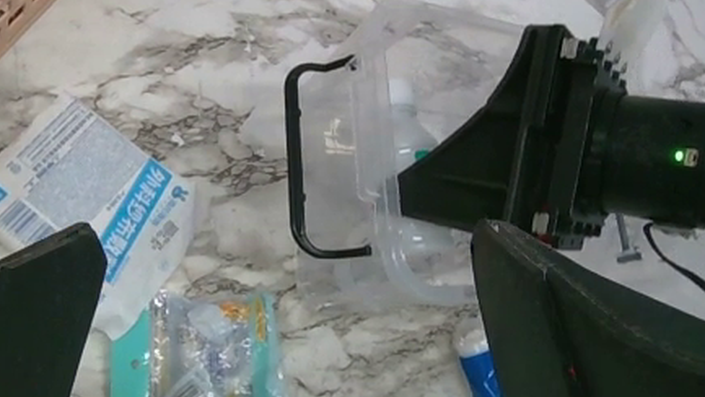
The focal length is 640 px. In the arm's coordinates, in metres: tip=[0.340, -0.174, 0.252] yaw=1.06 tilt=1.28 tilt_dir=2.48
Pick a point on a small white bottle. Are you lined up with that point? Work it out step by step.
Small white bottle: at (471, 342)
Going straight down, the gripper lands at: (120, 329)
Gap right in the image: about 0.230 m
Gap up in the image: about -0.001 m
Image right, in the arm's axes = (cos(yaw), sin(yaw)) = (cos(1.06), sin(1.06)) = (0.489, 0.872)
Image up, in the arm's axes = (-sin(yaw), cos(yaw)) = (-0.872, 0.489)
Move = gap right * image right + gap up * image up = 0.230 * (0.489, 0.872) + (-0.001) * (-0.872, 0.489) = (0.113, 0.200) m
Goal = tip + move = (0.340, -0.174) + (0.113, 0.200) = (0.453, 0.026) m
Length of the move = sqrt(0.113^2 + 0.200^2) = 0.230 m
Lined up (within 0.02 m)? 0.230 >= 0.02, so no
